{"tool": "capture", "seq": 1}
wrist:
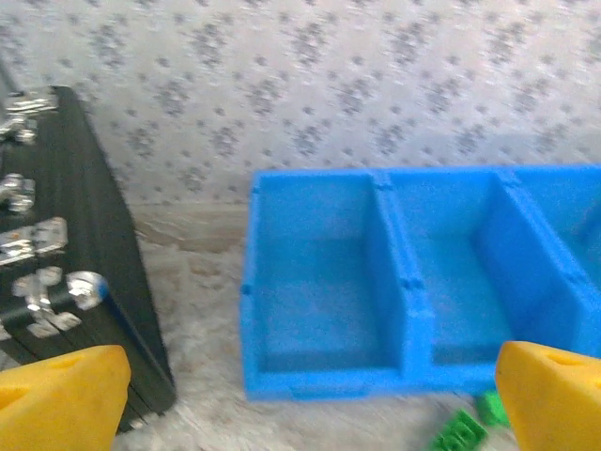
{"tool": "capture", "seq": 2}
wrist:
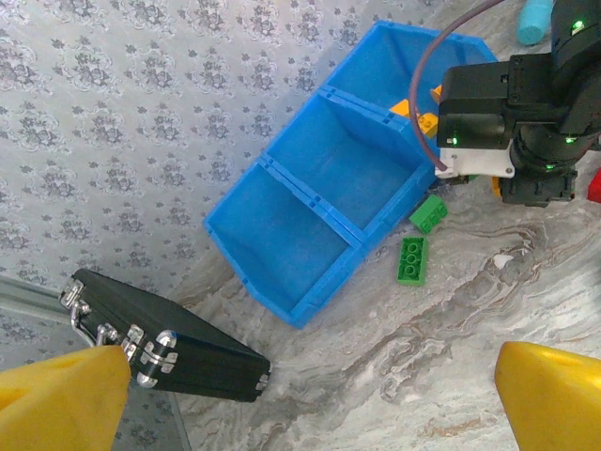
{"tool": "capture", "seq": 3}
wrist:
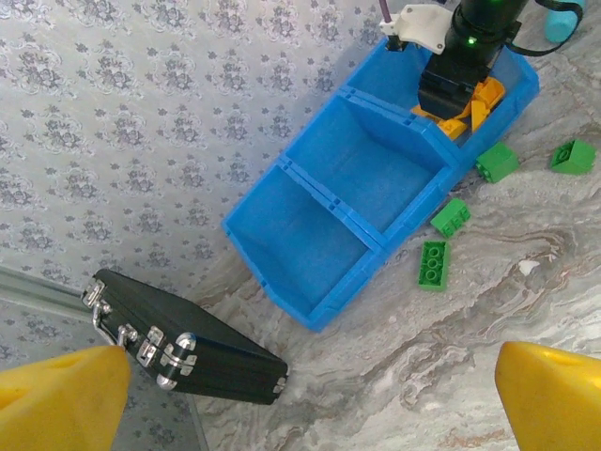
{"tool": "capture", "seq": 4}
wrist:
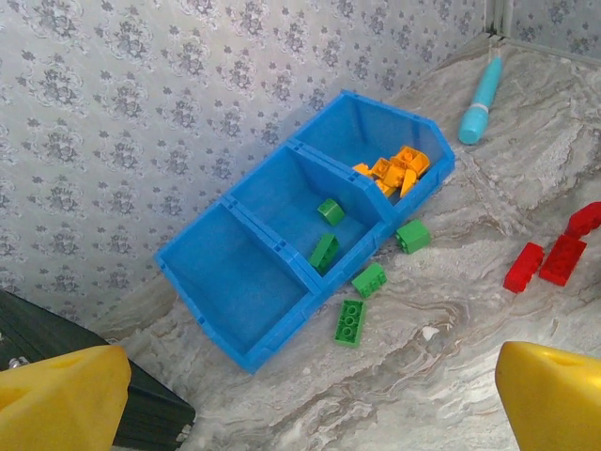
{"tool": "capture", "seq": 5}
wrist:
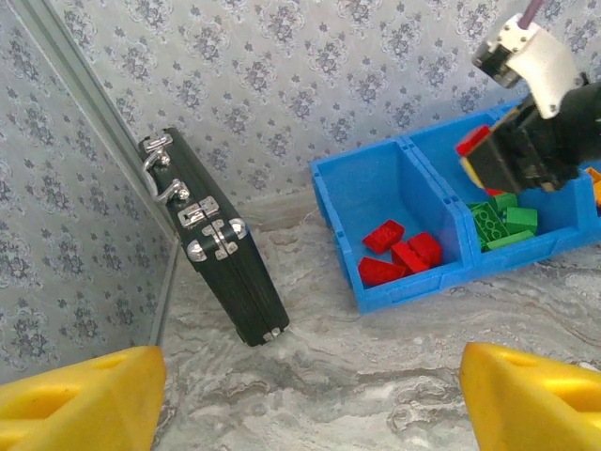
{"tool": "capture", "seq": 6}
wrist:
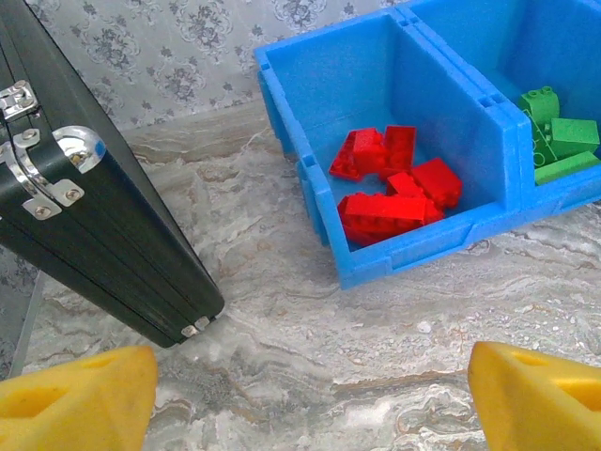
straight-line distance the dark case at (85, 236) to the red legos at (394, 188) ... 250 mm.
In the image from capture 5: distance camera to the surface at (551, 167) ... 281 mm.
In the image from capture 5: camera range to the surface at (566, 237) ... 457 mm.
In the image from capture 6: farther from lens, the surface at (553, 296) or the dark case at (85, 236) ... The surface at (553, 296).
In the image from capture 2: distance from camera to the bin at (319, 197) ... 513 mm.
